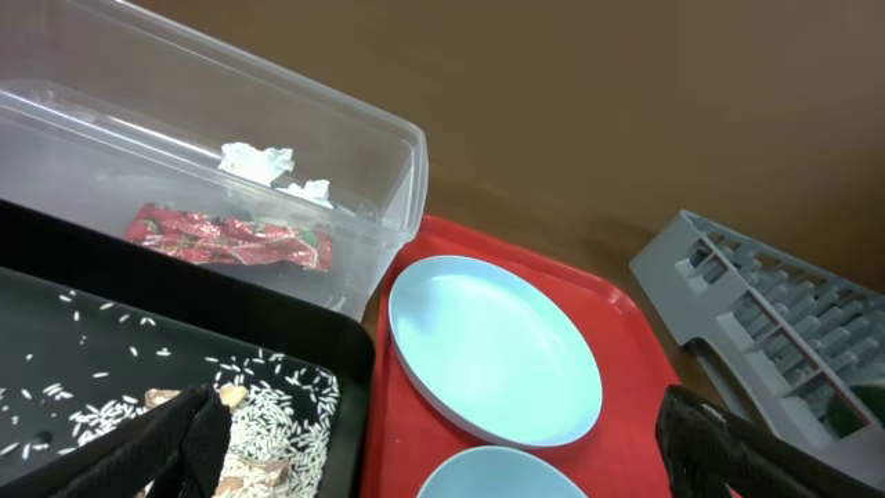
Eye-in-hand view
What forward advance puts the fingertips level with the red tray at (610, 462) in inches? 6.1 inches.
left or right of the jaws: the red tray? Right.
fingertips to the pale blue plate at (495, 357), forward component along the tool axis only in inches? 8.5 inches.
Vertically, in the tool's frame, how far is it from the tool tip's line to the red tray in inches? 8.3 inches down.
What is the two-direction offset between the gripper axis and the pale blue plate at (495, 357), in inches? 1.7 inches right / 6.5 inches down.
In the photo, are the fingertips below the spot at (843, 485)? No.
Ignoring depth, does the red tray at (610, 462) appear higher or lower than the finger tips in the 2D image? Lower.
